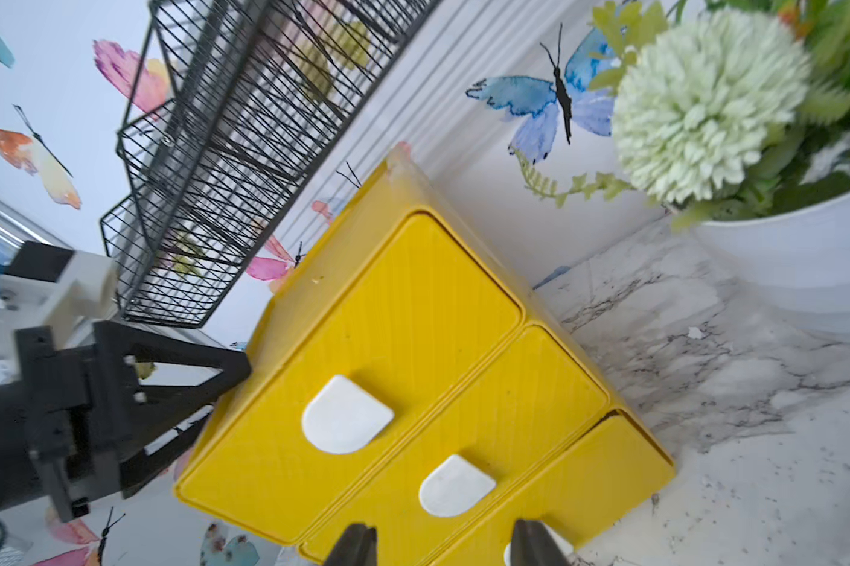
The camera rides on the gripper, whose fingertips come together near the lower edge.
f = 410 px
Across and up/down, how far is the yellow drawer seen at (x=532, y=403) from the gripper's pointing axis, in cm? Right 5.0 cm; down 4.4 cm
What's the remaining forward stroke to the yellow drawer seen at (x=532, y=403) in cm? 10.8 cm
